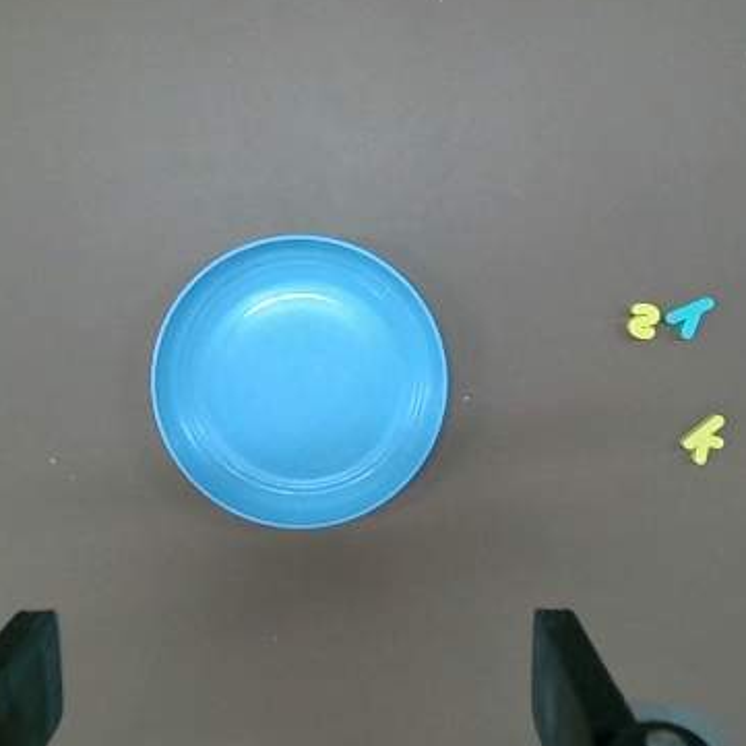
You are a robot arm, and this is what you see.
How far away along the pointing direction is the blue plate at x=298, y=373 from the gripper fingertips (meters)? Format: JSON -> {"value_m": 0.389}
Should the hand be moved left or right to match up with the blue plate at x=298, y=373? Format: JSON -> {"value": "left"}
